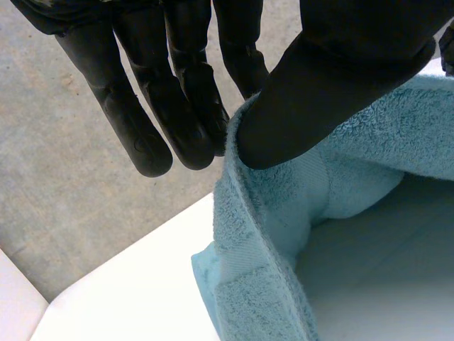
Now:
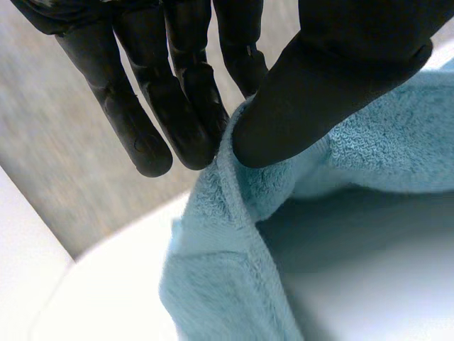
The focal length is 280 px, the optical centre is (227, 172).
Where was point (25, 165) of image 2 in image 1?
[0, 219]
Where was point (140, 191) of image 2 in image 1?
[109, 234]
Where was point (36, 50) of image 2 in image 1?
[11, 117]
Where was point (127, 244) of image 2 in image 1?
[97, 285]
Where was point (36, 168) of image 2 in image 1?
[11, 220]
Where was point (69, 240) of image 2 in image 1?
[43, 284]
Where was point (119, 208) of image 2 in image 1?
[90, 251]
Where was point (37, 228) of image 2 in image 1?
[12, 277]
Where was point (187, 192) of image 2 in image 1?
[153, 232]
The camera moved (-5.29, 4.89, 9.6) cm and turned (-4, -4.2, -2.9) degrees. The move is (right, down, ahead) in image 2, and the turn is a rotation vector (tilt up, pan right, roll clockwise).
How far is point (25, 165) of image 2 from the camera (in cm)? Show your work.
Match in image 1: (0, 219)
Lens distortion: small
With the camera's turn undone = (0, 219) rotated by (4, 4.2, 2.9) degrees = (32, 187)
Shift in y = 187 - 165 = 22 px
Pixels from centre = 187 - 172 = 15 px
Depth = (focal length * move down - pixels from centre * move ahead) / shift = (280 * 4.89 - 15 * 9.6) / 22 = (1369.2 - 144) / 22 = 1225.2 / 22 = 55.7 cm
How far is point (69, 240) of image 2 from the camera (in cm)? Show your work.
Match in image 1: (43, 284)
Lens distortion: small
With the camera's turn undone = (43, 284) rotated by (4, 4.2, 2.9) degrees = (70, 249)
Shift in y = 249 - 240 = 9 px, too small to triangulate
Estimated depth: about 59.2 cm
